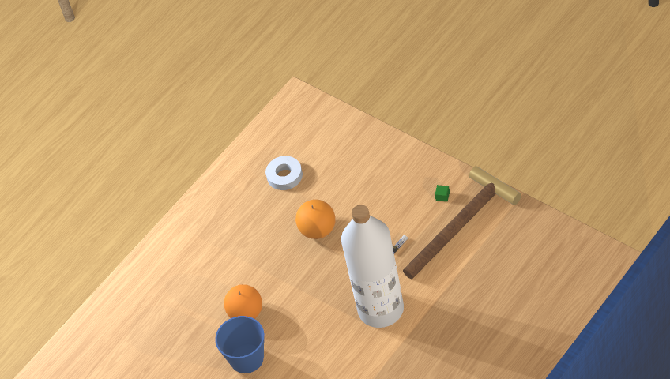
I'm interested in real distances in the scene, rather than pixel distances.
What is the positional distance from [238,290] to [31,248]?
4.469 feet

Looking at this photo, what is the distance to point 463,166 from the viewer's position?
3.625 meters

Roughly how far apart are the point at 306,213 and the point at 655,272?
695mm

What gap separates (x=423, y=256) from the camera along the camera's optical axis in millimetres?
3480

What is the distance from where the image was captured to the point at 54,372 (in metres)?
3.467

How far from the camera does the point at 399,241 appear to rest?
11.569 ft

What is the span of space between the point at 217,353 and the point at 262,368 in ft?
0.313

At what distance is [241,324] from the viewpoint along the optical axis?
3.403 m

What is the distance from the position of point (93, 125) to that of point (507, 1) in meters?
1.161

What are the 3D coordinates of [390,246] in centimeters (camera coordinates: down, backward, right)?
(10.2, -327.4, 9.9)

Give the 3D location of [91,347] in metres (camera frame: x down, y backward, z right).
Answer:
(0.301, -3.488, -0.464)

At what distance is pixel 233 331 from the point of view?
3.410 m

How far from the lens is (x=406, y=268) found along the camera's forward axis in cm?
347.0

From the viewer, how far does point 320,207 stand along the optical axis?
11.569 ft

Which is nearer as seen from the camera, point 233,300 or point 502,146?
point 233,300

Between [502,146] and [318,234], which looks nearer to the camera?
[318,234]

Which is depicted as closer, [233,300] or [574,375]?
[574,375]

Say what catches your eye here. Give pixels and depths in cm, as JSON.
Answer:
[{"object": "bottle", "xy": [372, 269], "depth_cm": 327.4}, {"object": "hammer", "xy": [464, 217], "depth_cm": 352.2}]
